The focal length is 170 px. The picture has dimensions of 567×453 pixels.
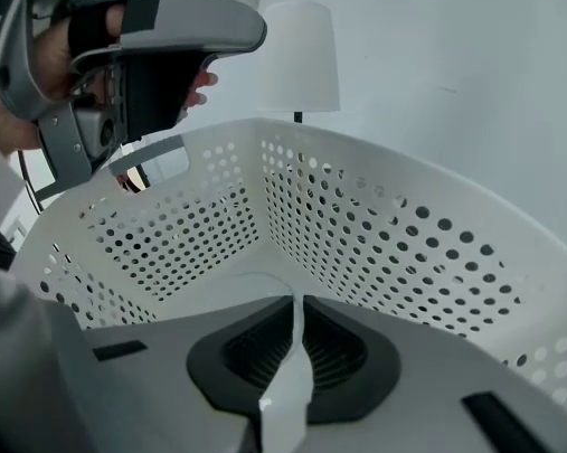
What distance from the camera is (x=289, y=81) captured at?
0.201 m

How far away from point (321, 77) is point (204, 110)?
3.526ft

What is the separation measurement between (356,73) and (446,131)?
36.7 centimetres

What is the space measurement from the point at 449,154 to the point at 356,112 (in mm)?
355

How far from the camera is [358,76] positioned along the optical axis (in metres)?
0.419

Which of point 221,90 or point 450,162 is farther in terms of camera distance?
point 221,90

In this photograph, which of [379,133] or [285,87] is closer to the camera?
[285,87]

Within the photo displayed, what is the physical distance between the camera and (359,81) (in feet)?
1.394

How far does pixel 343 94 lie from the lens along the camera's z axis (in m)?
0.510

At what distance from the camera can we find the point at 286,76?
0.197m

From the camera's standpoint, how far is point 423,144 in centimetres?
34.8

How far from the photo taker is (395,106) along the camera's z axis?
1.208ft

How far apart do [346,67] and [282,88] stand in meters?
0.487

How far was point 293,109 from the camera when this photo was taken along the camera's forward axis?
227 mm

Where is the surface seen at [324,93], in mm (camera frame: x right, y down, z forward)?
(60, -205, 211)

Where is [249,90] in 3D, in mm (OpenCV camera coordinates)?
(-218, -799, 824)

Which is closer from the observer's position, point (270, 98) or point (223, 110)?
point (270, 98)
